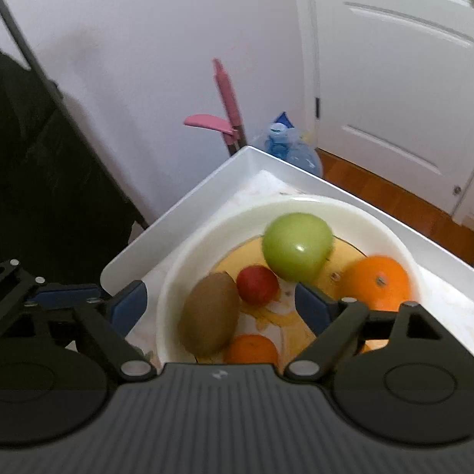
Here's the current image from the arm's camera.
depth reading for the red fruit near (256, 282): 205 mm
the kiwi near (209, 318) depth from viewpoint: 175 mm
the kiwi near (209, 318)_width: 38 mm
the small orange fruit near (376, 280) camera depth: 165 mm
